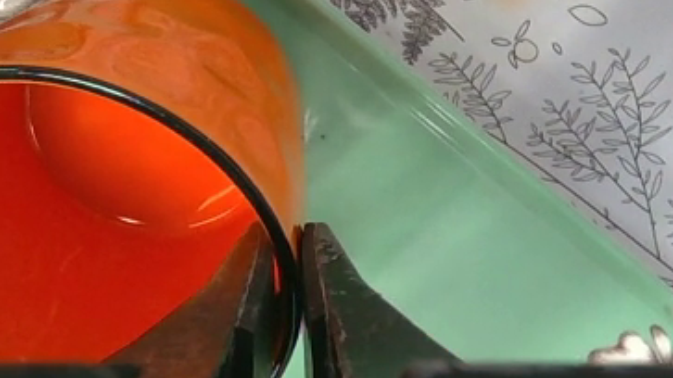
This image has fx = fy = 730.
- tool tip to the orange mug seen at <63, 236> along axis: 2.0 centimetres
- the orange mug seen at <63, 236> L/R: left
